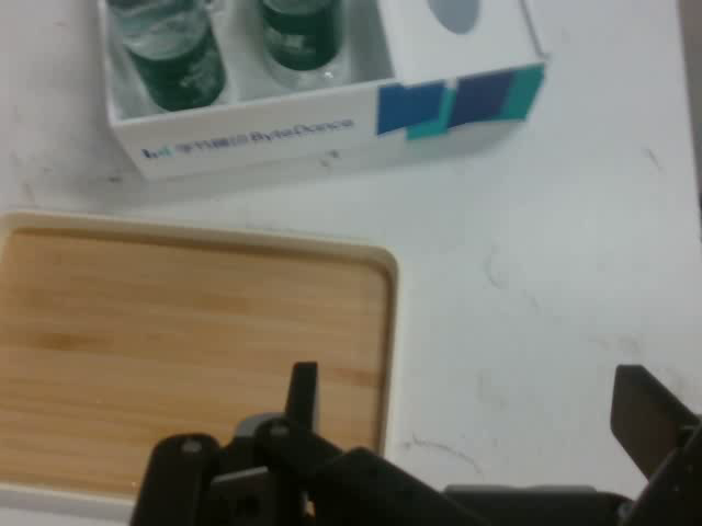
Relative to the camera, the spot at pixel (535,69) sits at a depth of 17.4in.
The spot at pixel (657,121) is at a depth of 19.9in.
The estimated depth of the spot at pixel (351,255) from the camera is 18.4in.
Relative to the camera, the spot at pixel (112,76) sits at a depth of 17.5in.
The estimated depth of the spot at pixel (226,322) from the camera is 17.9in.
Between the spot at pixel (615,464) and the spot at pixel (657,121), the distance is 10.1in.
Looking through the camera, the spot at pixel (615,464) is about 16.8in away.
